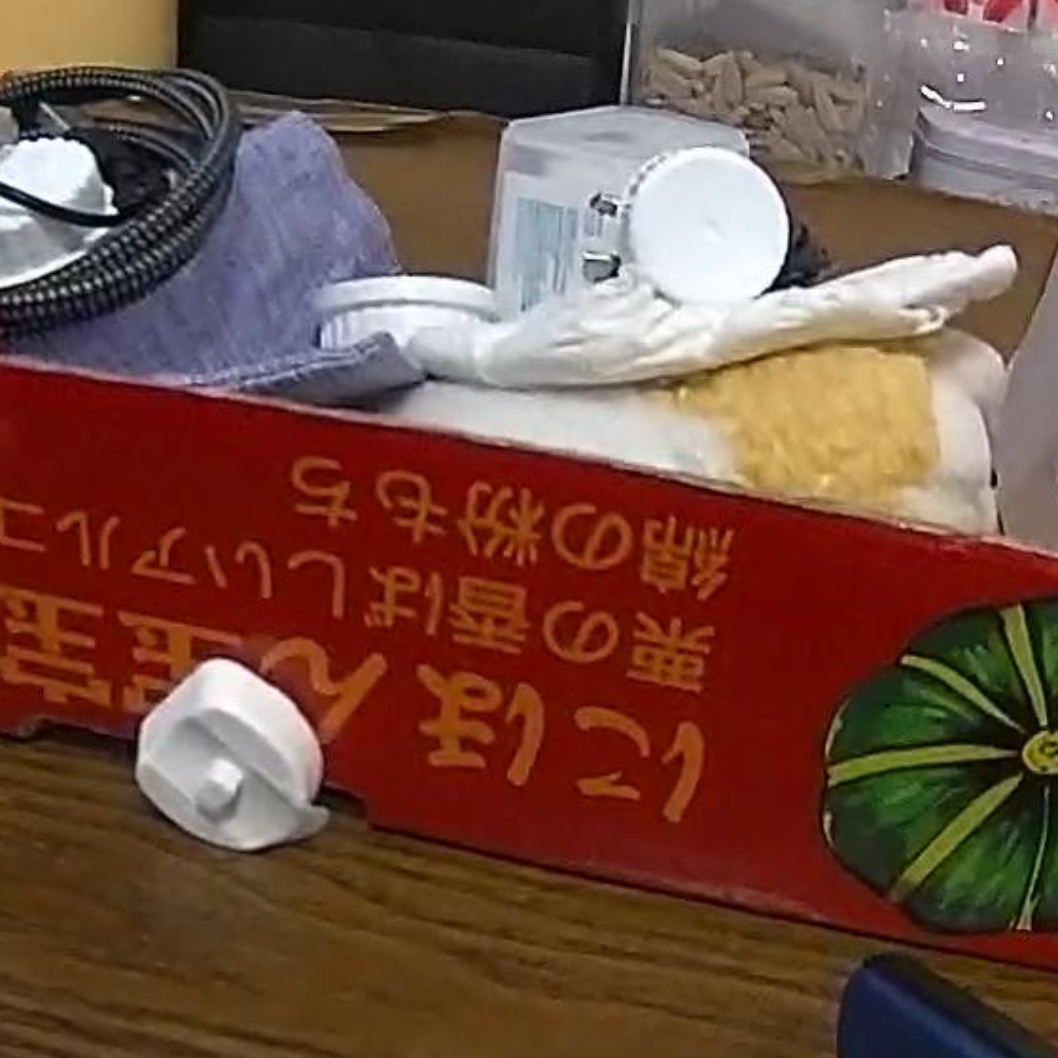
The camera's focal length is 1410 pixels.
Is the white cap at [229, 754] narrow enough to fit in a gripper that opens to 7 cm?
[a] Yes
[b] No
[a]
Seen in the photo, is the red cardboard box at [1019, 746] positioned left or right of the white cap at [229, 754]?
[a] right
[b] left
[a]
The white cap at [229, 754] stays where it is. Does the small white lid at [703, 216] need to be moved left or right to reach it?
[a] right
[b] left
[b]
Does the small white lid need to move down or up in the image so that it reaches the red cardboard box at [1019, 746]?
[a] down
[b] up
[a]
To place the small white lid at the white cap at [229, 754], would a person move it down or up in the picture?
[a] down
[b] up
[a]
